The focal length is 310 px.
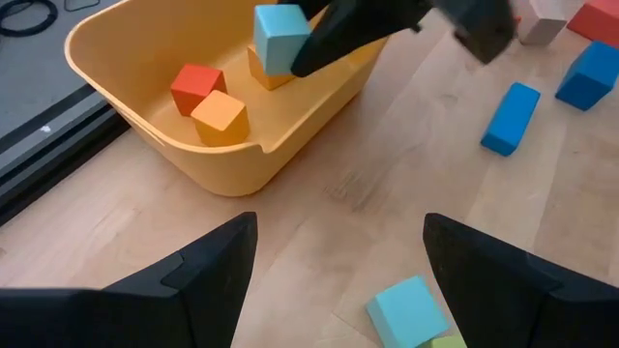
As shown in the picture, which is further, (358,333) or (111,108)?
(111,108)

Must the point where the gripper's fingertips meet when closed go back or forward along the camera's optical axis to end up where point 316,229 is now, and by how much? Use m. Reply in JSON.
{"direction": "forward", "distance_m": 0.105}

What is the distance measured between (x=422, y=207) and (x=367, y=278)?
6.8 cm

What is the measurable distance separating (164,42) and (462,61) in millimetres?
275

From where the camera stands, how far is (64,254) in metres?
0.197

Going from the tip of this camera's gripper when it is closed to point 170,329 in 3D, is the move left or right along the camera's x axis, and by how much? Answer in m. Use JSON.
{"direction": "left", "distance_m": 0.035}

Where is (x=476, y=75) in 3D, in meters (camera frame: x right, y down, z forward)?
(0.160, -0.099, 0.304)

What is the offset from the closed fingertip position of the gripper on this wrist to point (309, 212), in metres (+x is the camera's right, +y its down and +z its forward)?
(-0.012, 0.005, 0.112)

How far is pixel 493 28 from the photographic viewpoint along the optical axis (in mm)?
124

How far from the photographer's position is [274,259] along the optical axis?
203 millimetres

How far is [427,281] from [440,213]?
0.052 m

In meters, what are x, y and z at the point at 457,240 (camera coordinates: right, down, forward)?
(0.040, 0.017, 0.086)

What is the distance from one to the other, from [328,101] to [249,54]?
0.110m

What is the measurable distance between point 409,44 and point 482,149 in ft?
0.449

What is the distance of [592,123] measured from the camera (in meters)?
0.280

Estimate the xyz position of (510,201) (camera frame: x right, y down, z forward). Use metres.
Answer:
(0.149, 0.018, 0.234)

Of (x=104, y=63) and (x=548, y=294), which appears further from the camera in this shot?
(x=104, y=63)

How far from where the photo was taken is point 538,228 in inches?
8.81

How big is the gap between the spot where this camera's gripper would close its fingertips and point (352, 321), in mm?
103

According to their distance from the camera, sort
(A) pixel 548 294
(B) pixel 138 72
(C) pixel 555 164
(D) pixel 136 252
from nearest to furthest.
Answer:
(A) pixel 548 294
(D) pixel 136 252
(B) pixel 138 72
(C) pixel 555 164

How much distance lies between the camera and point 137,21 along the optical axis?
212 millimetres

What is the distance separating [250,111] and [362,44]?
0.112 m

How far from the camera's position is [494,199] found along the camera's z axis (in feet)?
0.769

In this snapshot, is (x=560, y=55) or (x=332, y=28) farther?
(x=560, y=55)

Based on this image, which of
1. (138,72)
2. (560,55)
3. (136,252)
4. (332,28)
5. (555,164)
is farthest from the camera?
(560,55)

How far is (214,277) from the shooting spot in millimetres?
71

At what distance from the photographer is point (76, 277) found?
191mm
